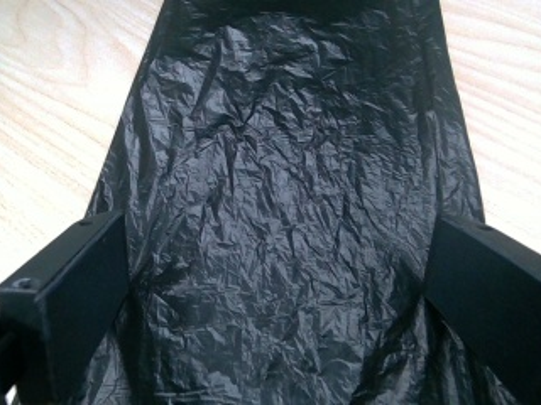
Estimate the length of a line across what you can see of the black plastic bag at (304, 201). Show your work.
True size: about 12.1 cm
Endpoints: (92, 201), (479, 201)
Size in pixels = 479 - 92 = 387 px
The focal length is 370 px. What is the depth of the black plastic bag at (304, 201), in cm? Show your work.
Depth = focal length * true size / size in pixels = 370 * 12.1 / 387 = 11.6 cm
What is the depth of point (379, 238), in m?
0.110
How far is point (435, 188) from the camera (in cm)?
11.7
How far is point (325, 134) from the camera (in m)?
0.128
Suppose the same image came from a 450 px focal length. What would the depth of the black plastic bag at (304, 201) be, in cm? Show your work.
Depth = focal length * true size / size in pixels = 450 * 12.1 / 387 = 14.1 cm
